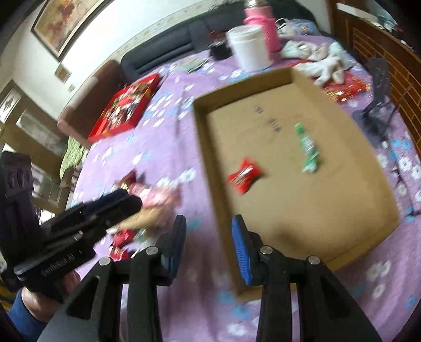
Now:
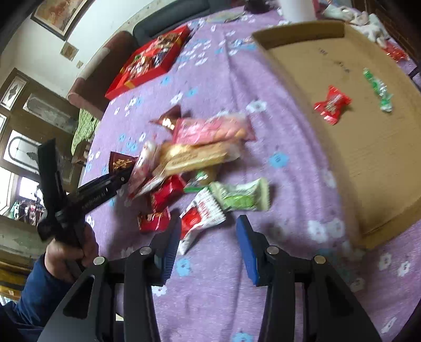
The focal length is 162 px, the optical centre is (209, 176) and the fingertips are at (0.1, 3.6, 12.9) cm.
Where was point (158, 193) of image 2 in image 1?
[118, 239]
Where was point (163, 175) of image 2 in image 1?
[119, 229]
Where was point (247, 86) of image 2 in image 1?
[184, 155]
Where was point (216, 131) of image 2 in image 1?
[152, 199]
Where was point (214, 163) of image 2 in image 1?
[148, 225]
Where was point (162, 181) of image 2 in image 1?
[119, 232]
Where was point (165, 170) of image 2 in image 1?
[120, 225]
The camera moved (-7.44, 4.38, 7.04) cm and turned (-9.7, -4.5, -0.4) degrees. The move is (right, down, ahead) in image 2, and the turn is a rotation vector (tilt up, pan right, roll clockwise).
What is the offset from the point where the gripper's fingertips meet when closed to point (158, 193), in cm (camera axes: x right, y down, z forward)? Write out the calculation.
Match in image 1: (118, 239)
Lens distortion: too large to triangulate
Depth by eye ~ 18.9 cm
Right of the camera ~ -6.1 cm
Down from the camera ~ 2.0 cm
Offset = (right, down, depth) - fingertips = (-6.1, 2.0, 18.9) - (0.1, 3.6, 12.9) = (-6.2, -1.6, 6.0) cm
Would the fingertips close on that exact spot? no
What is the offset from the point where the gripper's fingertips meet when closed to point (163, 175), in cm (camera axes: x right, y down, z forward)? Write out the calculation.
Match in image 1: (119, 229)
Lens distortion: too large to triangulate
Depth by eye ~ 17.5 cm
Right of the camera = (x - centre x) * depth / focal length = (163 - 209) * 17.5 / 162 = -5.0 cm
Down from the camera = (y - centre y) * depth / focal length = (175 - 176) * 17.5 / 162 = -0.1 cm
Offset = (right, down, depth) - fingertips = (-5.0, -0.1, 17.5) - (0.1, 3.6, 12.9) = (-5.1, -3.7, 4.6) cm
Would the fingertips close on that exact spot? no
